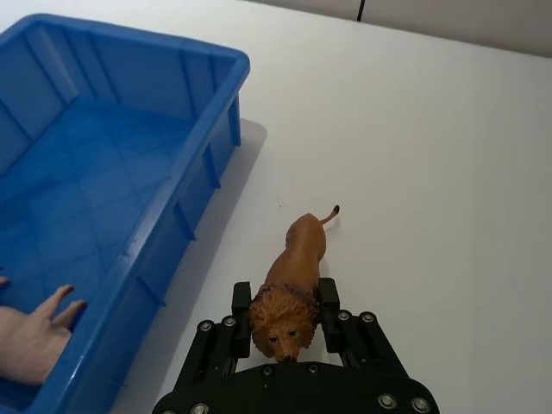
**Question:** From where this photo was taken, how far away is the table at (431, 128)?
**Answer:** 30.4 centimetres

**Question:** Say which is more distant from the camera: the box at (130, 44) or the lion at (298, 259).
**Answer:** the box

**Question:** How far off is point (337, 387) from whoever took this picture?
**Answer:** 10.4 centimetres

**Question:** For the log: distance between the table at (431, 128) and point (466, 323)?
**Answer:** 17.3 centimetres

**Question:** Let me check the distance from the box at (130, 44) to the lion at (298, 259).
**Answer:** 20.6 centimetres

